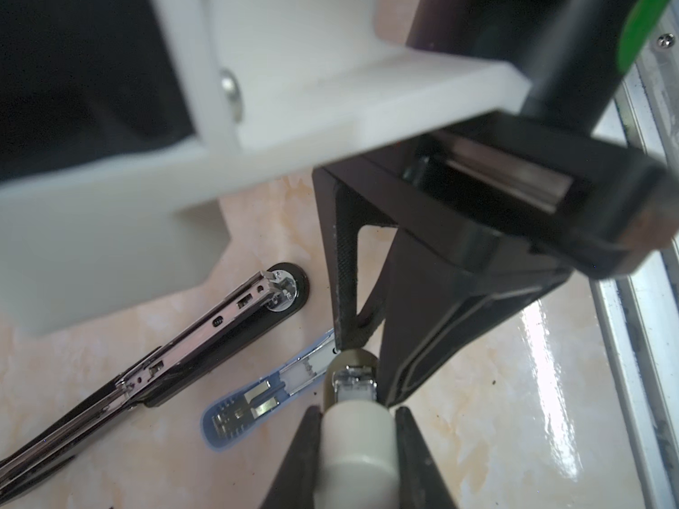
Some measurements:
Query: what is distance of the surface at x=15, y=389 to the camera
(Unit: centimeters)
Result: Roughly 28.2 centimeters.
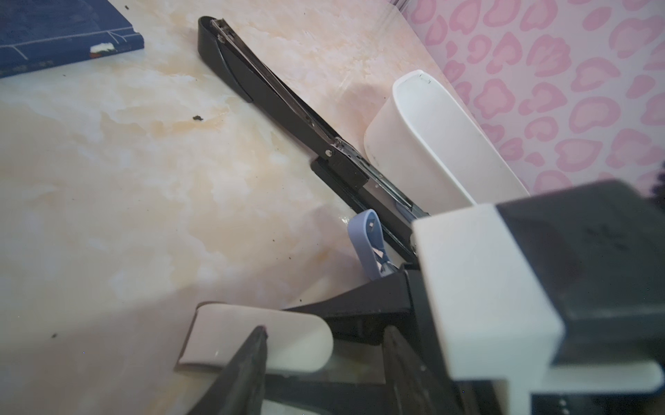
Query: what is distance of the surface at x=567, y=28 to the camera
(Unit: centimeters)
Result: Roughly 49.0 centimeters.
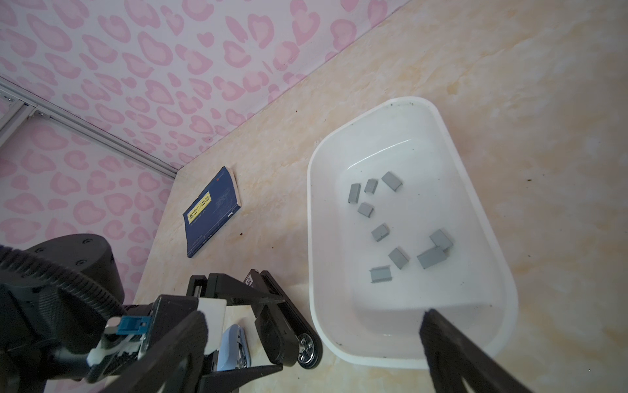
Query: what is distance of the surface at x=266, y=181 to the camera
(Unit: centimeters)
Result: Roughly 46.9 centimeters.
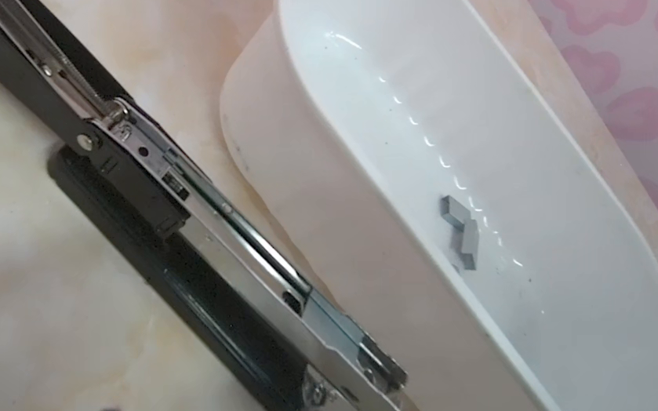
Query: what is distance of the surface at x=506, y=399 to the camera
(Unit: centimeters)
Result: Roughly 20.7 centimeters.
